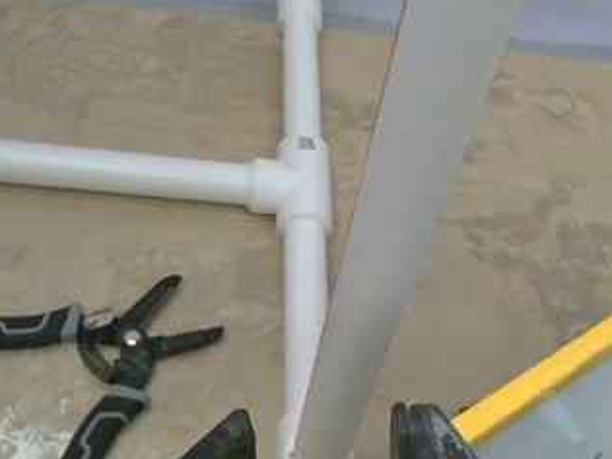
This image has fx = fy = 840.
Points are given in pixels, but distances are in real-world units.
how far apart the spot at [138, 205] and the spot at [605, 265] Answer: 30.7 cm
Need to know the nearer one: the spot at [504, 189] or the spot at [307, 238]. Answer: The spot at [307, 238]
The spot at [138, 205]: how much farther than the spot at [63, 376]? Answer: 7.5 cm
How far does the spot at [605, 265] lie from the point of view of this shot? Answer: 54.8 cm
